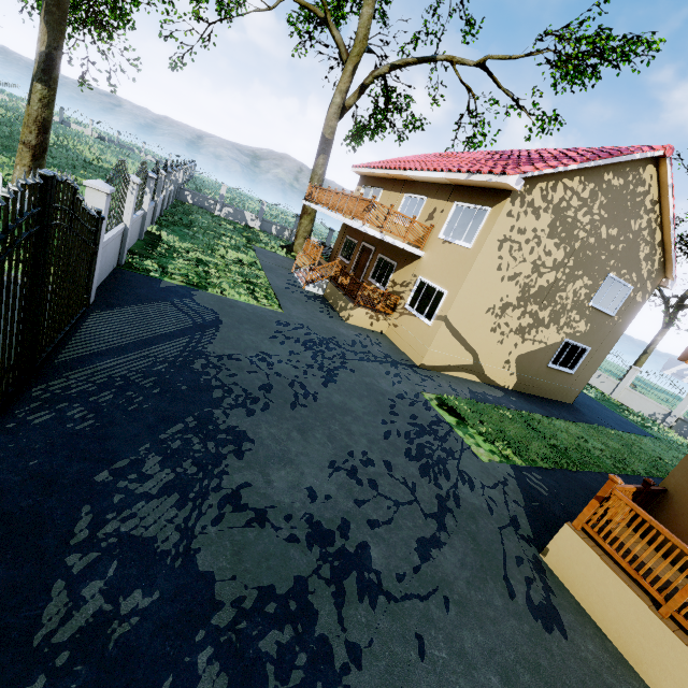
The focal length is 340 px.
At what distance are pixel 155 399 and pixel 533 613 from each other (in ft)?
21.2

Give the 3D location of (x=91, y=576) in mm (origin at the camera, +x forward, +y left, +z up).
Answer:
(3180, 2330, -2151)

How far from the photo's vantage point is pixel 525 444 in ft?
32.5

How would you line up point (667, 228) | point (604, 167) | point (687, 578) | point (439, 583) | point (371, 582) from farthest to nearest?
point (667, 228) > point (604, 167) > point (687, 578) > point (439, 583) > point (371, 582)

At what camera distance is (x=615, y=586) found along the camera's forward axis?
16.3ft

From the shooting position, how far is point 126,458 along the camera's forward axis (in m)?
4.44

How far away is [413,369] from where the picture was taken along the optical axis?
1233 cm

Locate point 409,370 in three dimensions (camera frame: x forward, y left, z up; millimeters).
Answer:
(12039, -2276, -922)

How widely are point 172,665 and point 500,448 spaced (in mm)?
8424

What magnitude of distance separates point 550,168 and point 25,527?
13.8m

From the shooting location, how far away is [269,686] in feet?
9.76

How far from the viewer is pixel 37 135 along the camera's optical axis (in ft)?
36.0

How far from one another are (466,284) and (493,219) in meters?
2.19

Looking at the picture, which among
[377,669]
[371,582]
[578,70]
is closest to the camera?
[377,669]

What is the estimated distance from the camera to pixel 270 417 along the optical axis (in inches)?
253

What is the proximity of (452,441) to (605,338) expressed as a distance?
1212 centimetres

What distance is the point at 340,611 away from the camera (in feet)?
12.4

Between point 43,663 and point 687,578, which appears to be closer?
point 43,663

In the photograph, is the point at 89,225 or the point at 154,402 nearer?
the point at 154,402

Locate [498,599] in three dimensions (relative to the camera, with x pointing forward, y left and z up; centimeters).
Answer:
(475, -213, -352)

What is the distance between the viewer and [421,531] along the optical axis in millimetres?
5332

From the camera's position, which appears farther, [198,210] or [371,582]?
[198,210]

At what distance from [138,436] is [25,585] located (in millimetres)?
2039
